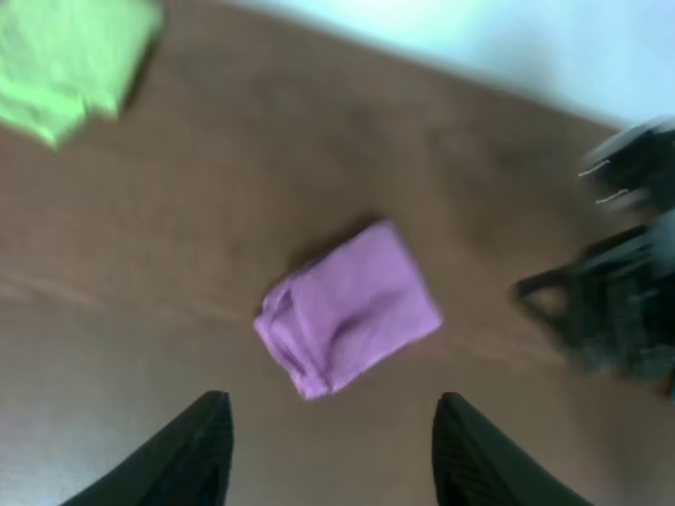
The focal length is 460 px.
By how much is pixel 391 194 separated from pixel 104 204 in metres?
0.287

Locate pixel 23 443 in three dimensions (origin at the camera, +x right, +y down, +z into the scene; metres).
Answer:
(-0.242, 0.147, 0.343)

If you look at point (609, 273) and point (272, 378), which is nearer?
point (609, 273)

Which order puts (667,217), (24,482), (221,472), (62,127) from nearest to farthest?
(221,472)
(667,217)
(24,482)
(62,127)

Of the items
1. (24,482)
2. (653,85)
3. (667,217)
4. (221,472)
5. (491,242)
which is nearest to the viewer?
(221,472)

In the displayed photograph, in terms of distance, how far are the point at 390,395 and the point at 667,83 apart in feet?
1.743

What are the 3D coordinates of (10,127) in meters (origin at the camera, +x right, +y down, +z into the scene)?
(-0.287, -0.110, 0.391)

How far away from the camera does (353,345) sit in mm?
397

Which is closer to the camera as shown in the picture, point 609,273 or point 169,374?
point 609,273

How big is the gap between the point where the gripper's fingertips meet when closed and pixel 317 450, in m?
0.353

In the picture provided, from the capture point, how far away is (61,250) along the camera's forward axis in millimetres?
382

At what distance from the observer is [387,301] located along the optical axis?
16.62 inches

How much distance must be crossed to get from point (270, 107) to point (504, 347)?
0.364 metres

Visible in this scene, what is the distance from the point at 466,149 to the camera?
0.556 meters

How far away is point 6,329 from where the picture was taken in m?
0.356

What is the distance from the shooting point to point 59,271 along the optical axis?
0.379 metres

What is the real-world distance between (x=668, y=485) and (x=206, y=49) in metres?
0.720

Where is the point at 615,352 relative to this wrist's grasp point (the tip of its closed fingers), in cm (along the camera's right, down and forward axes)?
(15.4, 2.0, 15.4)

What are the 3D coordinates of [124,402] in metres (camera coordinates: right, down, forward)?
(-0.177, 0.124, 0.373)

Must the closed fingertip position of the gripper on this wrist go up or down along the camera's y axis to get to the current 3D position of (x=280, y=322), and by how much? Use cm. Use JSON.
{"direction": "down", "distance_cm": 3.0}

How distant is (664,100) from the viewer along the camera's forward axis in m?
0.616

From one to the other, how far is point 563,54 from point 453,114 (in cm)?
15.1

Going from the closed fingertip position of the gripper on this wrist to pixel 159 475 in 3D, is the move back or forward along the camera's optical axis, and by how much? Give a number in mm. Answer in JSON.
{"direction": "back", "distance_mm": 35}

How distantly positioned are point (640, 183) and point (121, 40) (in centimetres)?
42.1

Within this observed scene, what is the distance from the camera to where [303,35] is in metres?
0.516

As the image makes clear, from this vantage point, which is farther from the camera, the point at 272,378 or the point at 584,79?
the point at 584,79

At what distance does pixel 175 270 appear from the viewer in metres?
0.410
